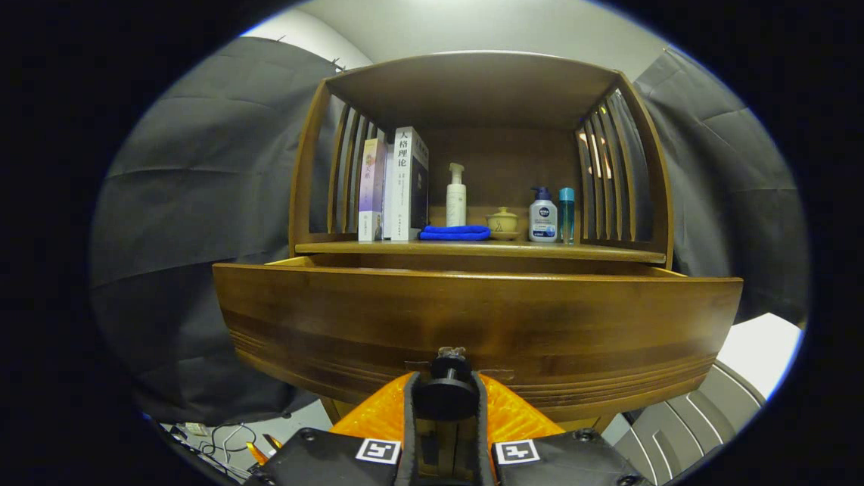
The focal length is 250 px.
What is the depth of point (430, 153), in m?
0.61
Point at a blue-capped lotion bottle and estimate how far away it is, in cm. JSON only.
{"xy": [543, 214], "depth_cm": 50.0}
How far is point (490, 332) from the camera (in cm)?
15.8
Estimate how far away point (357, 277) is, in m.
0.16
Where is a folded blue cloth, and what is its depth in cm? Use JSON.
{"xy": [455, 232], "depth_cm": 47.5}
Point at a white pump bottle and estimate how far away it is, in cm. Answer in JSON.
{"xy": [456, 195], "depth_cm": 51.8}
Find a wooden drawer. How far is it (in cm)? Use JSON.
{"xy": [476, 321], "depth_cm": 15.7}
